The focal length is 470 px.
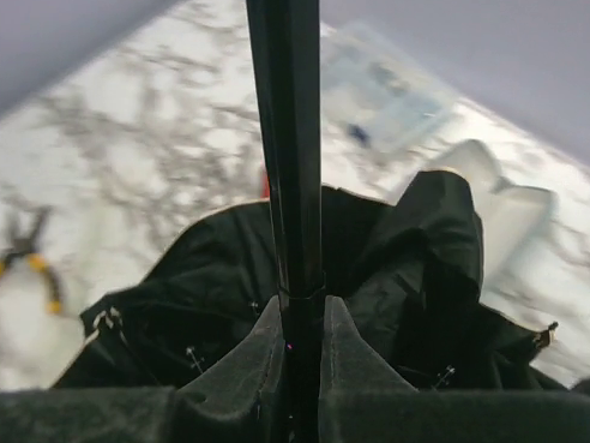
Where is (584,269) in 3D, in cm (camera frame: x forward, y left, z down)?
(49.4, -32.0, 5.3)

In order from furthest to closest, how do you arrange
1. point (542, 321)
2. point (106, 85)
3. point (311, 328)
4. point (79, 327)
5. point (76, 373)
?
point (106, 85) > point (79, 327) > point (542, 321) > point (76, 373) > point (311, 328)

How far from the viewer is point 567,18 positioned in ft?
1.560

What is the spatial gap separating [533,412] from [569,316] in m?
0.522

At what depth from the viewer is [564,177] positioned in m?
0.558

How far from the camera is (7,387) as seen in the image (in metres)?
0.490

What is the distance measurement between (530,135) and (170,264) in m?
0.494

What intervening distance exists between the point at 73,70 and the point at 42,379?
0.462 m

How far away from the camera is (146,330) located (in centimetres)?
29.4

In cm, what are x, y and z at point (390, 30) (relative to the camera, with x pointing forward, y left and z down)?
(65.9, -13.3, -26.5)

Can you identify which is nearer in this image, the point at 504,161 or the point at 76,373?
the point at 76,373

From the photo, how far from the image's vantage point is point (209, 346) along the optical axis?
0.948ft

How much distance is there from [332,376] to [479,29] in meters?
0.579

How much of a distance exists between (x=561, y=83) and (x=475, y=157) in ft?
0.418

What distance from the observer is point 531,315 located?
47.2 cm

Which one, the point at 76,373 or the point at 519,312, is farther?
the point at 519,312

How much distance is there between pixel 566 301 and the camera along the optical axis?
1.563 feet

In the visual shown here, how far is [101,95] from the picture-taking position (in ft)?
2.289

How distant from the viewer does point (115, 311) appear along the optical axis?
0.293m

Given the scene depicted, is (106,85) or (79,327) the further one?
(106,85)

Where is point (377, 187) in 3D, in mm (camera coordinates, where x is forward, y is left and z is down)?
(574, -101, -41)

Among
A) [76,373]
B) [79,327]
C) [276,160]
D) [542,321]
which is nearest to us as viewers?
[276,160]

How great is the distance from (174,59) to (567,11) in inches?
20.64
